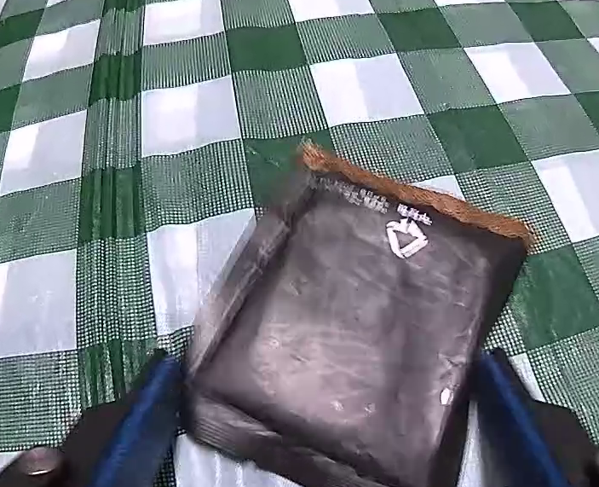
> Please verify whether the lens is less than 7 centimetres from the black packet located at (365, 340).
No
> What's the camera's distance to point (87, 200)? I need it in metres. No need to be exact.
0.15 metres
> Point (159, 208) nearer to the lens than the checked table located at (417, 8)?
Yes
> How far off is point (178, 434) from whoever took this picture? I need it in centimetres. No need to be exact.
12 centimetres
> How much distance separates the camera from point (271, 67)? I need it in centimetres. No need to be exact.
18 centimetres
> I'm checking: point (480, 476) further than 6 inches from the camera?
No
